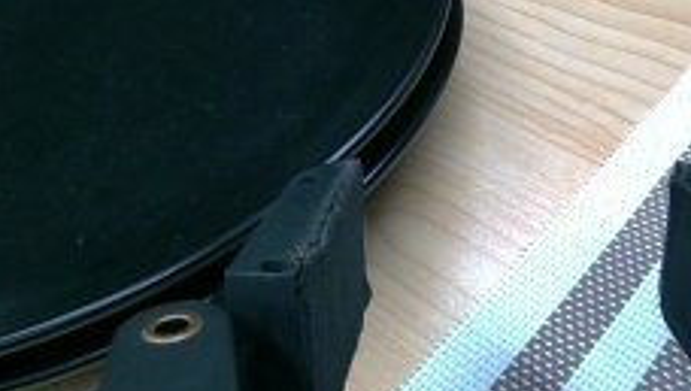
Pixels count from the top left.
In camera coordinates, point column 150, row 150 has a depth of 176 mm.
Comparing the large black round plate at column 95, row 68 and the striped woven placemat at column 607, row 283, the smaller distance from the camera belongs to the striped woven placemat.
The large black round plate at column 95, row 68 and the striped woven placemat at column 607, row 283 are 159 mm apart.
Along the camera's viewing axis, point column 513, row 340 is 134 mm out.
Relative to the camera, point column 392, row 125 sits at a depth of 143 mm.
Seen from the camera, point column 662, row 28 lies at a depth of 192 mm.
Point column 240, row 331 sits 75 mm from the camera.
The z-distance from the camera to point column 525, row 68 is 194 mm.
